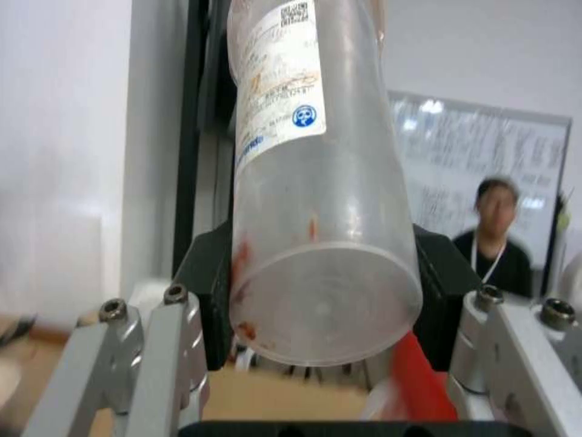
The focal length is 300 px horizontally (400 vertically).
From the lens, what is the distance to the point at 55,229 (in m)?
0.648

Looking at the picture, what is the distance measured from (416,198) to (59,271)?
220.7 cm

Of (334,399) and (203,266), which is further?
(334,399)

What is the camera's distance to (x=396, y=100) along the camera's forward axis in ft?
7.236

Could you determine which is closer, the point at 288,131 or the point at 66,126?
the point at 288,131

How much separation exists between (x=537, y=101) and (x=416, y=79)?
2.812 ft

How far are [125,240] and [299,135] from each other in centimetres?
69.0

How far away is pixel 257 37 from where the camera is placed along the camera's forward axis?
12.0 cm

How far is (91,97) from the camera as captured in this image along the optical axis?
0.626 meters

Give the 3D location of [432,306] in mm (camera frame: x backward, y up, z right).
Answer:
(-91, -21, 44)

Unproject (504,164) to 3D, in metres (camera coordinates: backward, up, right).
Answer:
(-2.161, 0.296, 1.562)

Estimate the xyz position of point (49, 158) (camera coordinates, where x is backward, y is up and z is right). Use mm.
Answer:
(-650, 99, -541)

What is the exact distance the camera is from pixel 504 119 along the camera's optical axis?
2.118 m

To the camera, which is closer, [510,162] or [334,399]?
[334,399]

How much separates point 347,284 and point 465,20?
8.539ft

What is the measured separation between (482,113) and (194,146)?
217.4 cm

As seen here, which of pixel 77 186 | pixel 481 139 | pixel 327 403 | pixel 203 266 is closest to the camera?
pixel 203 266

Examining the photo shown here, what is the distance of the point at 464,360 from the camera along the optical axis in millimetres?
83

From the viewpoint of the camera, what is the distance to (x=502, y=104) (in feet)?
7.034

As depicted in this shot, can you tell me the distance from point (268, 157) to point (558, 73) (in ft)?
9.303

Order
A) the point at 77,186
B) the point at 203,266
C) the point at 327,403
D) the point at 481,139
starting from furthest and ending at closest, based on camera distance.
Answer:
the point at 481,139 > the point at 77,186 > the point at 327,403 > the point at 203,266

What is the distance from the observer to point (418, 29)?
215.7cm

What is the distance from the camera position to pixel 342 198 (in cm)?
8.4
